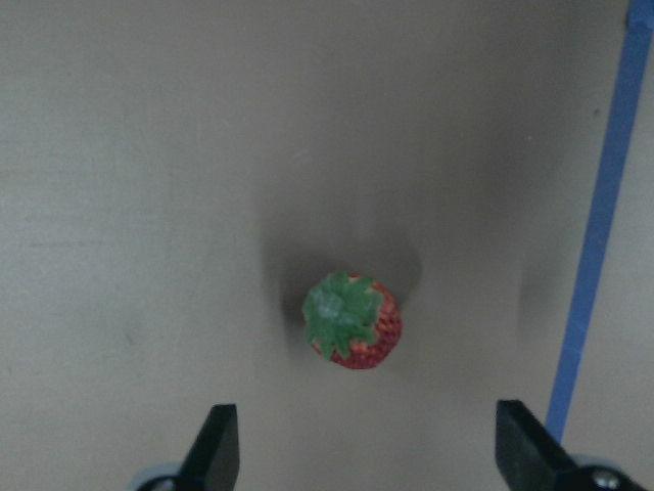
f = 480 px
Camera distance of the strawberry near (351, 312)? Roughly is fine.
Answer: 15 centimeters
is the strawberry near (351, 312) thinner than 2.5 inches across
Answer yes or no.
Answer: yes
